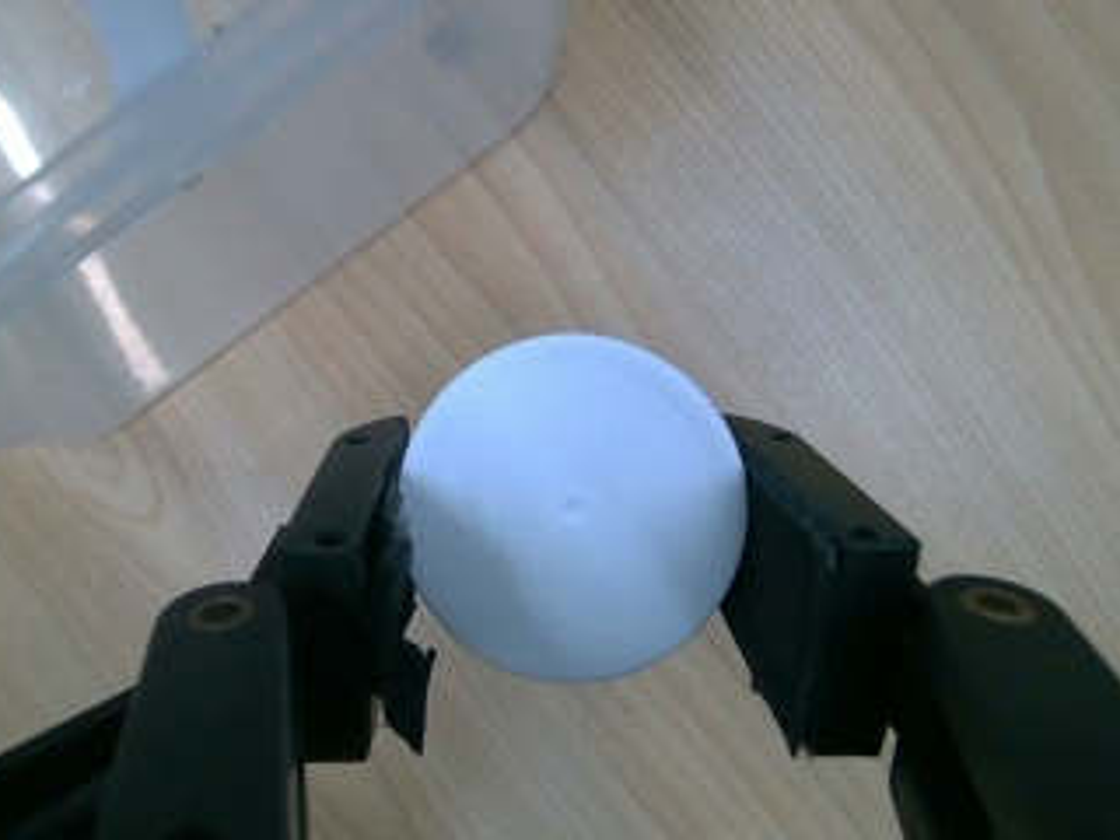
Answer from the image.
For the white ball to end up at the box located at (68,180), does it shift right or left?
left
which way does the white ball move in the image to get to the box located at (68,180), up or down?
up
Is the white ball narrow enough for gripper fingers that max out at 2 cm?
no
